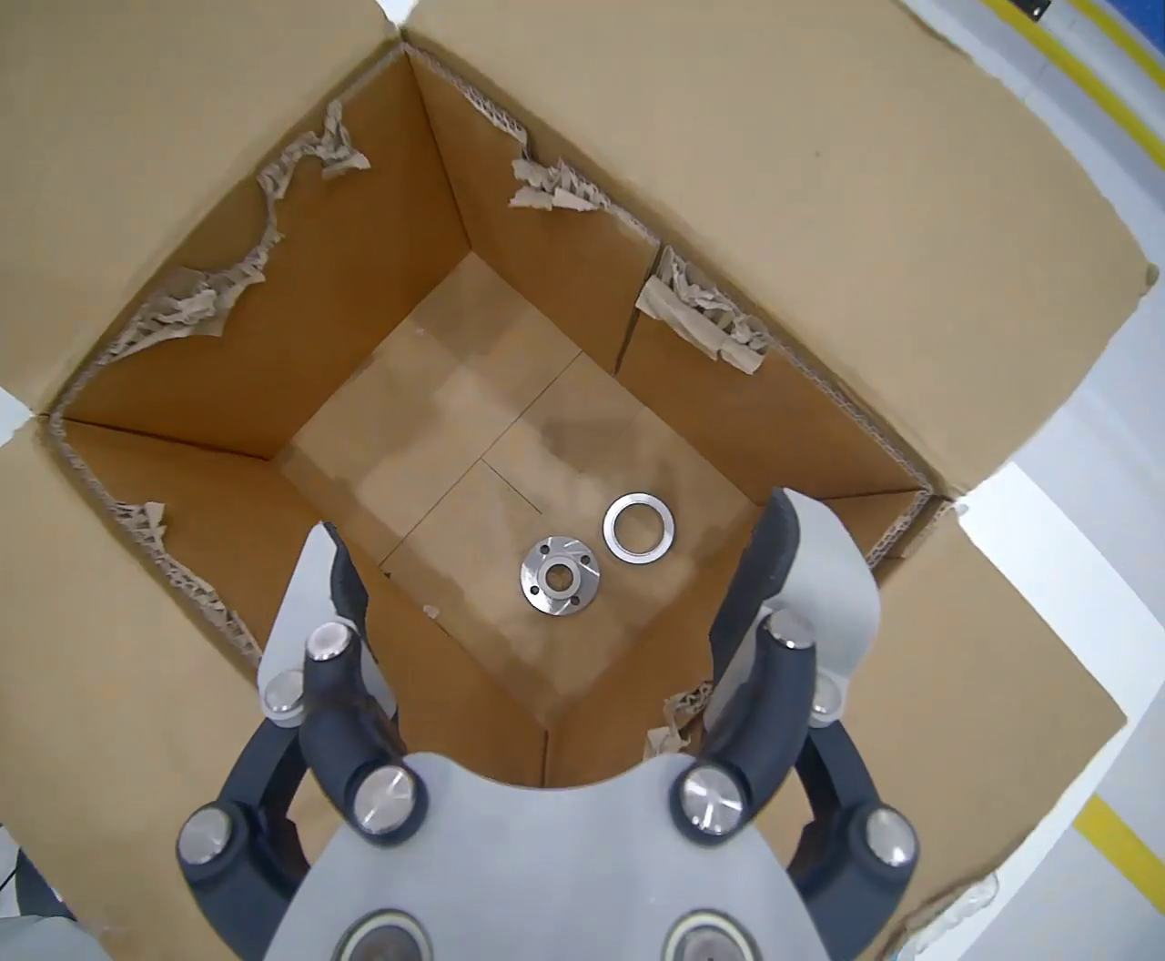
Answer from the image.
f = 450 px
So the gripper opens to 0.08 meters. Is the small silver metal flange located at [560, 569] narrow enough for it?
yes

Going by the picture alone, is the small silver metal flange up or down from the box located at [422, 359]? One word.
down

